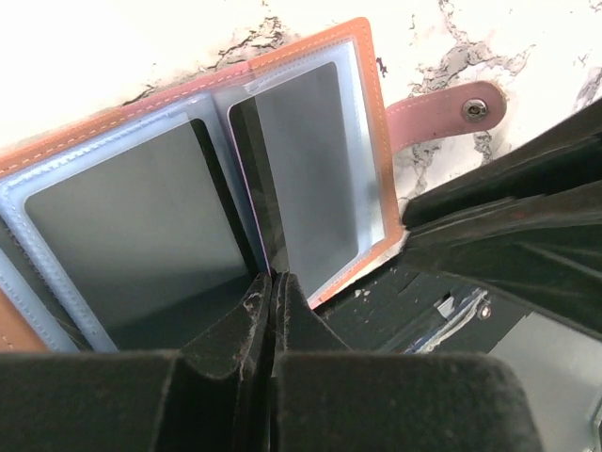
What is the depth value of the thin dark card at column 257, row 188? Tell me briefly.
Roughly 13.5 centimetres from the viewpoint.

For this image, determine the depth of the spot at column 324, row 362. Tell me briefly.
3.3 centimetres from the camera.

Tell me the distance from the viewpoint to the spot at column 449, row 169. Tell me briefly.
The camera is 22.7 centimetres from the spot at column 449, row 169.

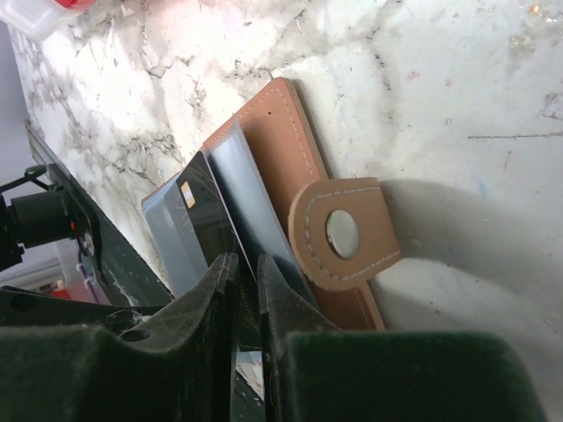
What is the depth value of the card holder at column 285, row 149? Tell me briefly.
Roughly 12.3 centimetres from the viewpoint.

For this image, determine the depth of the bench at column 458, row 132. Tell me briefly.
8.6 centimetres from the camera.

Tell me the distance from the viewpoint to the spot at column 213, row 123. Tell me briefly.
The camera is 16.3 centimetres from the spot at column 213, row 123.

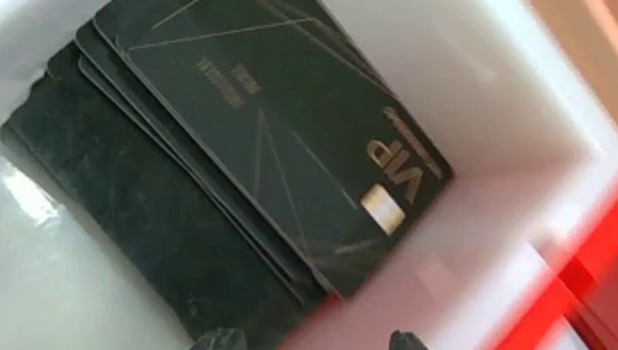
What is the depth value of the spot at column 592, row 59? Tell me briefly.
Roughly 17.5 centimetres from the viewpoint.

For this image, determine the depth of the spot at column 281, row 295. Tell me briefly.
20.9 centimetres from the camera.

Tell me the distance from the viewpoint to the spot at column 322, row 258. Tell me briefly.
The camera is 20.5 centimetres from the spot at column 322, row 258.

